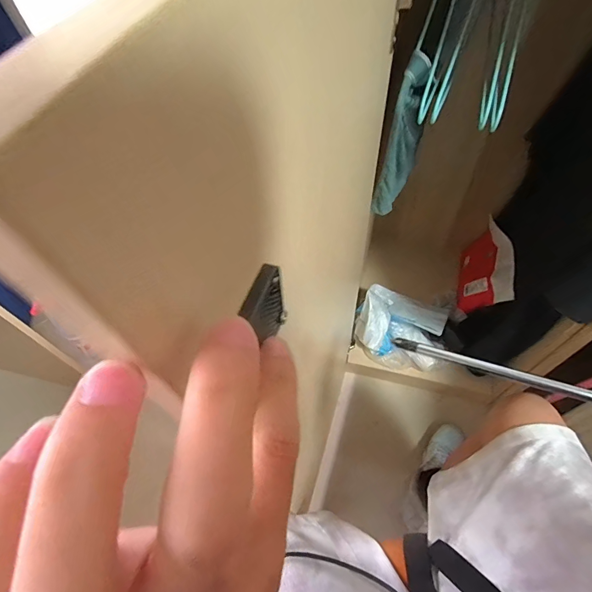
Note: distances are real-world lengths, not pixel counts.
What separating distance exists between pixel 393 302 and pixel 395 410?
31.0cm

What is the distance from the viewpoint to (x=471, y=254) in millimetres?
1163

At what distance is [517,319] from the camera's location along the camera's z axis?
865 mm

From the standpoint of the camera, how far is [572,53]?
2.747 feet

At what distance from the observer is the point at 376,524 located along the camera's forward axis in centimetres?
91.3

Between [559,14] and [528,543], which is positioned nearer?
[528,543]

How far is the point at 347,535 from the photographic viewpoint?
1.648 ft

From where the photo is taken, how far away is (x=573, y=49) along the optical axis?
833 mm

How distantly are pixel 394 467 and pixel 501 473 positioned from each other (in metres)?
0.553

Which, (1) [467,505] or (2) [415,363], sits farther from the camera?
(2) [415,363]

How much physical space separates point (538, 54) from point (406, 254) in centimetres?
60.9

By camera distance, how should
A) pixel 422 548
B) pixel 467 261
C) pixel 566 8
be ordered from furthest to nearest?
pixel 467 261 > pixel 566 8 > pixel 422 548

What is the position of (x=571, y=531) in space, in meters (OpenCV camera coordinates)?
(0.315, 0.270, 0.406)

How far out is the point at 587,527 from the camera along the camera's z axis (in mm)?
405

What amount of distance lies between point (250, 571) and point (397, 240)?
1.267 metres

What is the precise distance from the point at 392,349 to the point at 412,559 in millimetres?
585

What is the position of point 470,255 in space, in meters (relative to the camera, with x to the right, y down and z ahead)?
(0.550, -0.124, 1.171)

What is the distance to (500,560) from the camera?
1.359ft

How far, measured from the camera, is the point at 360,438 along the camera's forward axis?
102.2cm

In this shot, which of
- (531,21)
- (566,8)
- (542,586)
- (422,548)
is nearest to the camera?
(542,586)

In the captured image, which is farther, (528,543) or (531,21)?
(531,21)

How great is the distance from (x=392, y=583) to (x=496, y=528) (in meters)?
0.150

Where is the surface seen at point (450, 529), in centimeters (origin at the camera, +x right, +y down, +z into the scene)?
(21.5, 32.6, 49.2)
